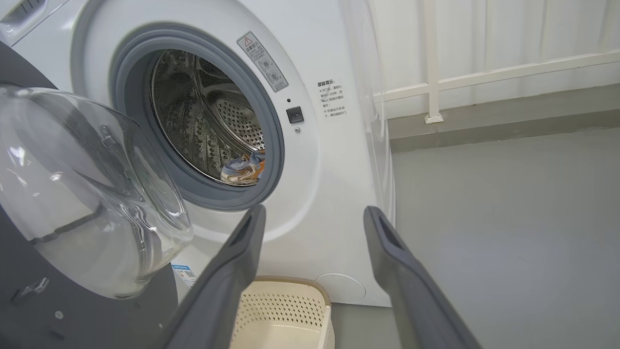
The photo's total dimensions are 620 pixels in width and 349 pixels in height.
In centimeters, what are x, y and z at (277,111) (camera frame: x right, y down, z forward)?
(-4.5, -9.2, 36.5)

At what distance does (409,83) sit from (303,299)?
2.915ft

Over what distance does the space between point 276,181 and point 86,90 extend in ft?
1.256

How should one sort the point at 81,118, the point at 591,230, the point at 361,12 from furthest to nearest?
the point at 591,230 → the point at 361,12 → the point at 81,118

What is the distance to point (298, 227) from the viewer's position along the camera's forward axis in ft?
1.494

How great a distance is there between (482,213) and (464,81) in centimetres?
53.4

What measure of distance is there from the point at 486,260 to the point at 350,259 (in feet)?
1.123

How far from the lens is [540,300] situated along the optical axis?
456 mm

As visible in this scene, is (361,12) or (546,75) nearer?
(361,12)

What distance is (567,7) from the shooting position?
76.8 centimetres

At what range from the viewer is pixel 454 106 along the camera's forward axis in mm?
1055

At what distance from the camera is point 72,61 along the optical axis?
39.2cm

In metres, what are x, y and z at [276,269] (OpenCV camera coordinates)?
(-0.069, 0.203, 0.541)

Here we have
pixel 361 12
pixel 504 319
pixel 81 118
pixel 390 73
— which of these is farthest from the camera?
pixel 390 73

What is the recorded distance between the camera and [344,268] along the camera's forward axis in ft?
1.570

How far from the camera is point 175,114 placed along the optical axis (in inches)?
24.76

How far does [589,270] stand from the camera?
0.472 m

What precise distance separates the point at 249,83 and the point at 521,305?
0.619 m

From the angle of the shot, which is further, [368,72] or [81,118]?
[368,72]

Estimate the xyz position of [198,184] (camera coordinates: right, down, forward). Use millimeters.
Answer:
(-240, 21, 544)

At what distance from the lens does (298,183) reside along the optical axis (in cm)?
42.5

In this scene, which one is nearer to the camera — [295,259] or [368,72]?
[368,72]

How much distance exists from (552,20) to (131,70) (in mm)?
1240
